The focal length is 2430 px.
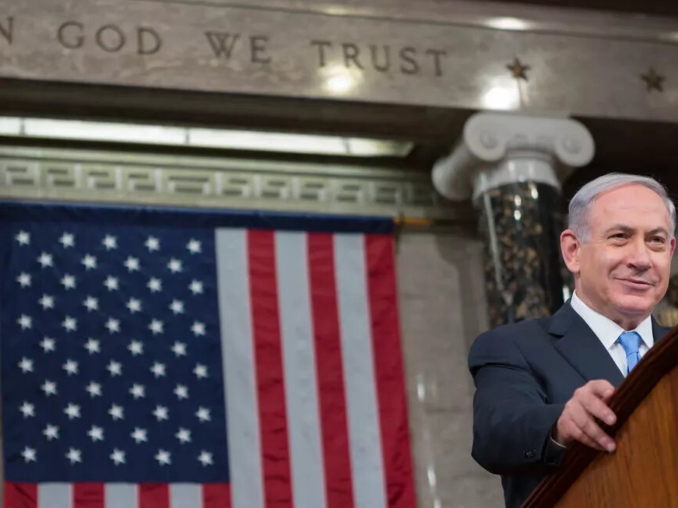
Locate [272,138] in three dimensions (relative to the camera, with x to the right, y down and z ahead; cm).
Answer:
(-44, -77, 1607)

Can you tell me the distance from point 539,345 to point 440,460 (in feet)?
32.0

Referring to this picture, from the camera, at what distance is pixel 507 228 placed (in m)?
15.0

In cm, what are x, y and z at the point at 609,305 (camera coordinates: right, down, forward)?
(65, 12, 588)

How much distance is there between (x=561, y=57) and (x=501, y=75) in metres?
0.56

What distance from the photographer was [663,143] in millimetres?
16622

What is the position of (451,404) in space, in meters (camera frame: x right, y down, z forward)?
(0.73, 0.98, 15.77)

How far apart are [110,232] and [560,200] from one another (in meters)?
2.84

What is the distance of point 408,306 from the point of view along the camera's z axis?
16.1 metres

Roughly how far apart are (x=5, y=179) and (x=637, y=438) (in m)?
11.1

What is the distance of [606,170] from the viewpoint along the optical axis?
17.4 meters

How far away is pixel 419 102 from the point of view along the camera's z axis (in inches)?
594

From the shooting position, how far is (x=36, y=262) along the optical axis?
1468 cm

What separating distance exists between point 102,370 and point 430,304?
2.64 metres

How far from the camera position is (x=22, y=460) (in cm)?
1385

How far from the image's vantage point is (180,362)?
1486 cm

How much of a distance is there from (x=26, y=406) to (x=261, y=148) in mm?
2863

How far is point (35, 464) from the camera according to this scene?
13862mm
